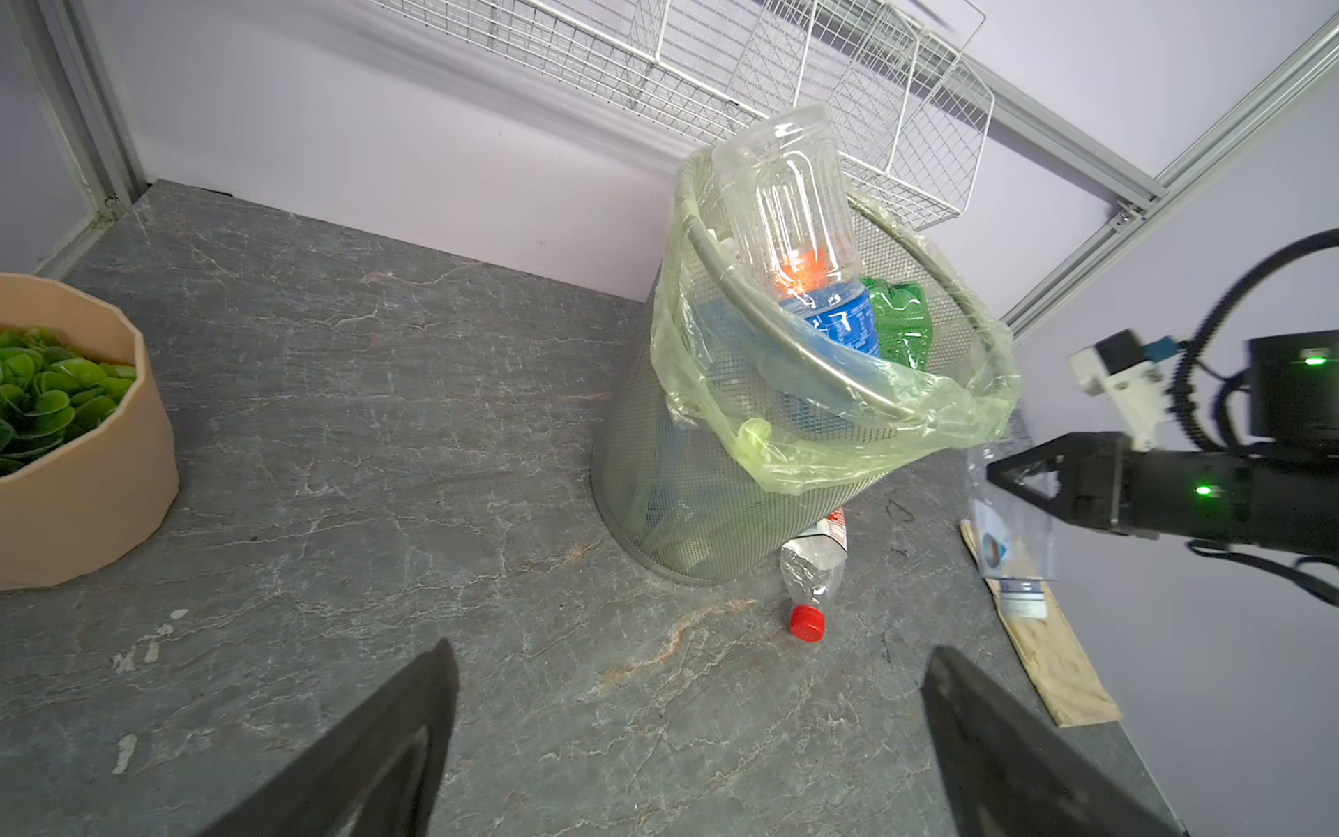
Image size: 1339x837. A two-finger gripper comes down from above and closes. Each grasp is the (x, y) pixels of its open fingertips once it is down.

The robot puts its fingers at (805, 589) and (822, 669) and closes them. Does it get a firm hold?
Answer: No

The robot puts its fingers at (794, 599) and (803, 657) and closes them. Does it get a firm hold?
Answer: Yes

